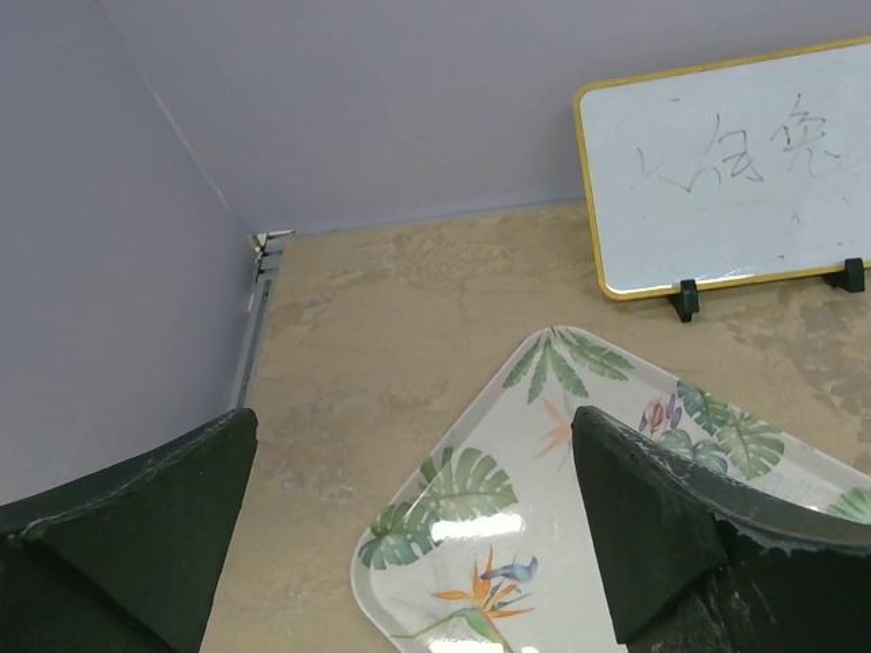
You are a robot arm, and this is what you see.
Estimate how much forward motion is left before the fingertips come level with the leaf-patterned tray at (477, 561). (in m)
0.063 m.

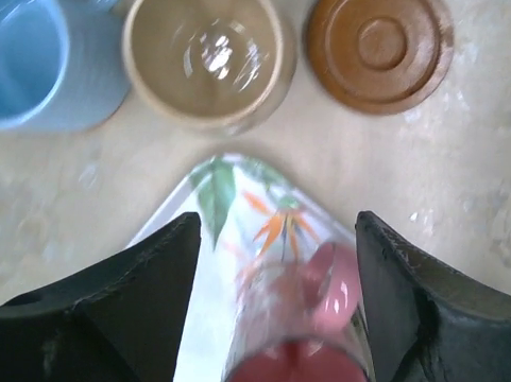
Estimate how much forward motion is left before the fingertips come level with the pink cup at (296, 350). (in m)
0.022 m.

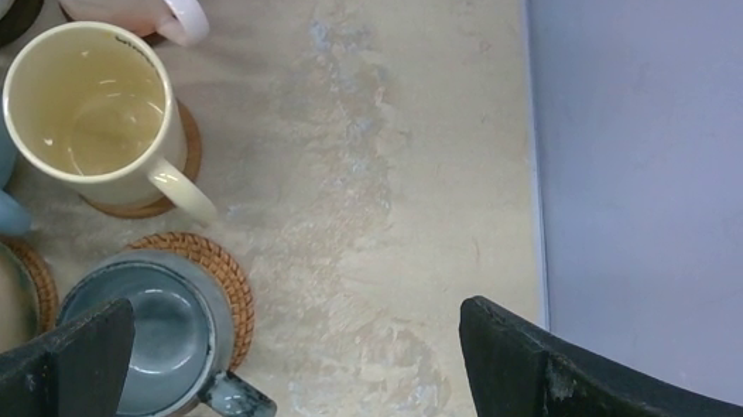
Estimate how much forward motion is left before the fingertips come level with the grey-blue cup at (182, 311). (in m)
0.109 m.

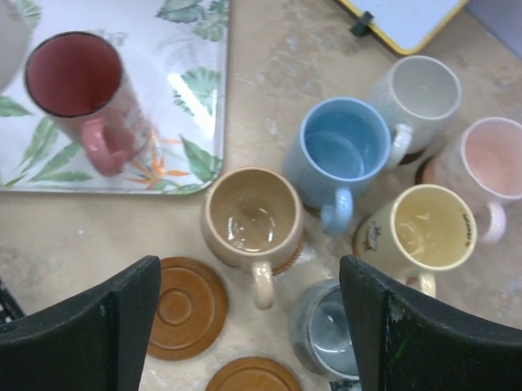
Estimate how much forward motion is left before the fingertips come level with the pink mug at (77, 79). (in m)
0.271 m.

